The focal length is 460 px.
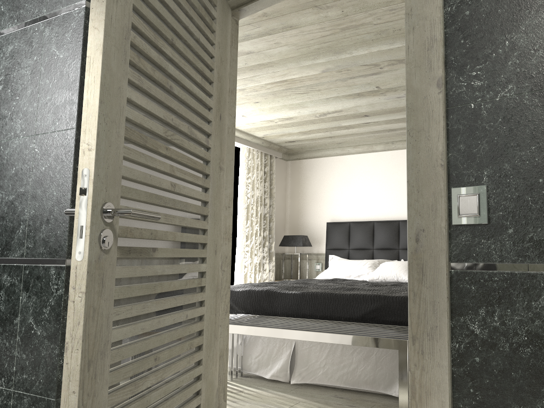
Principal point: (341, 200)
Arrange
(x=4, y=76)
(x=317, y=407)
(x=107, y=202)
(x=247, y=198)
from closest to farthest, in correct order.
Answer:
(x=107, y=202) → (x=4, y=76) → (x=317, y=407) → (x=247, y=198)

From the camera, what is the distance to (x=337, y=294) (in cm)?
400

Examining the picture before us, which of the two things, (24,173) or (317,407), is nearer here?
(24,173)

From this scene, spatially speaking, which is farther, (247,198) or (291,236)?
(291,236)

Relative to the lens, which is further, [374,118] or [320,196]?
[320,196]

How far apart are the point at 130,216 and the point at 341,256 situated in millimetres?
5710

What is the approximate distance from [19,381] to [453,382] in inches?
69.9

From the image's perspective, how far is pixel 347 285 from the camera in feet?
16.1

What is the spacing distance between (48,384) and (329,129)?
4.82 m

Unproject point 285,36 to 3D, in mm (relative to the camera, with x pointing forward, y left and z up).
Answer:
(3614, 435, 1274)

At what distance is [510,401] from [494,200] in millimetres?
631

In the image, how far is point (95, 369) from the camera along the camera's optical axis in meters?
1.36

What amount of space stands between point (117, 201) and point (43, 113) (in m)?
0.95

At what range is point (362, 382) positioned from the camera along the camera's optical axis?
3.72m

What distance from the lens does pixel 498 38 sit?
158cm

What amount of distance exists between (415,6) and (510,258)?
1.00 m

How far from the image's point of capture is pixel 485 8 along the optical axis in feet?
5.32

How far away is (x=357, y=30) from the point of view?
3.50 meters

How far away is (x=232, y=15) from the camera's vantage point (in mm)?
2572

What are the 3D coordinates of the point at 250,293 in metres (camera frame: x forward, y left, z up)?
(4.36, 0.86, -0.87)

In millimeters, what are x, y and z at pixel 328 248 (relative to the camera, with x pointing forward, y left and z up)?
(7188, 203, -749)

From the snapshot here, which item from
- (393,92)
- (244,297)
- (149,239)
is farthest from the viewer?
(393,92)

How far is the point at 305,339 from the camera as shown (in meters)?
3.34
